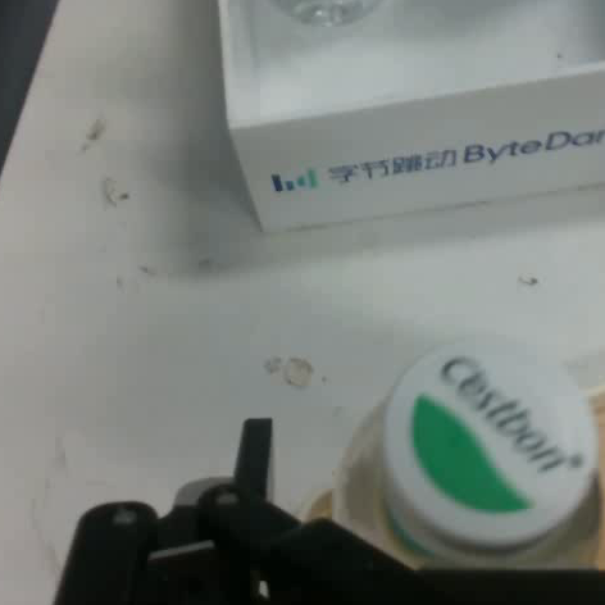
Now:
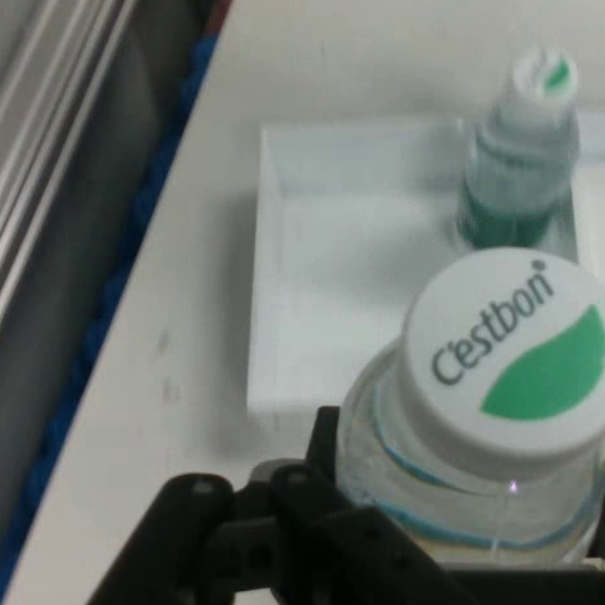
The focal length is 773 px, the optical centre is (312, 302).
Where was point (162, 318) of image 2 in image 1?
[81, 102]
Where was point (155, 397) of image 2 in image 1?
[81, 201]
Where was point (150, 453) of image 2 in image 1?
[80, 272]
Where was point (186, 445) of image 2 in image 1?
[132, 255]
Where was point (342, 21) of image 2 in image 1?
out of view
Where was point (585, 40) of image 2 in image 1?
out of view
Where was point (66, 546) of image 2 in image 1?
out of view
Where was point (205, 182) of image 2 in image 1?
out of view
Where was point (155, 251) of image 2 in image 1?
[64, 24]
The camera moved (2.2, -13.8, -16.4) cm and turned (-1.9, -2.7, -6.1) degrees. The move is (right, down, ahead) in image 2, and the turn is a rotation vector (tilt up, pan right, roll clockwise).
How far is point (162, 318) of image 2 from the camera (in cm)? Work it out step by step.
Same point in image 1: (81, 102)
Lens distortion: small
Corrected for the turn = (81, 102) rotated by (1.9, 2.7, 6.1) degrees = (142, 56)
Shift in y = 56 - 318 = -262 px
Pixels from centre = 56 - 302 = -246 px
Depth = (focal length * move down - pixels from centre * move ahead) / shift = (773 * (-13.8) - (-246) * (-16.4)) / (-262) = (-10667.4 - 4034.4) / (-262) = -14701.8 / (-262) = 56.1 cm
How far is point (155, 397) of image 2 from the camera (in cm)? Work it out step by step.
Same point in image 1: (81, 201)
Lens distortion: small
Corrected for the turn = (81, 201) rotated by (1.9, 2.7, 6.1) degrees = (132, 154)
Shift in y = 154 - 397 = -243 px
Pixels from centre = 154 - 302 = -148 px
Depth = (focal length * move down - pixels from centre * move ahead) / shift = (773 * (-13.8) - (-148) * (-16.4)) / (-243) = (-10667.4 - 2427.2) / (-243) = -13094.6 / (-243) = 53.9 cm
